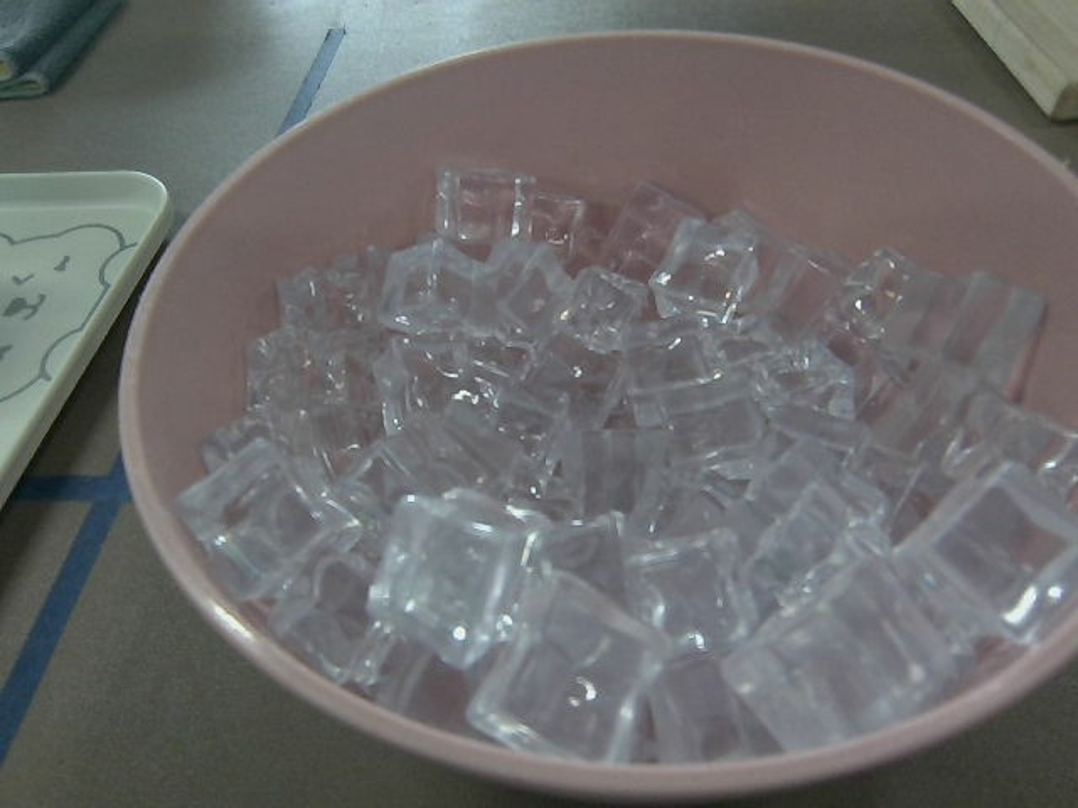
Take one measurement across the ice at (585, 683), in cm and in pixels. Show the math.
Real size ≈ 2.2 cm
Edge pixels: (507, 645), (640, 711)
Size in pixels = √((640 − 507)² + (711 − 645)²) = 148 px
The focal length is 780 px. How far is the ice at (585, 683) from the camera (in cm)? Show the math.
Distance = focal length × real size ÷ size in pixels = 780 × 2.2 ÷ 148 = 11.6 cm
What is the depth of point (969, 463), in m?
0.15
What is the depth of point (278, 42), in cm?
44.9
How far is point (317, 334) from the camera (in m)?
0.20
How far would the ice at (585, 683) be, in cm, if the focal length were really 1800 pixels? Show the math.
Distance = focal length × real size ÷ size in pixels = 1800 × 2.2 ÷ 148 = 26.8 cm
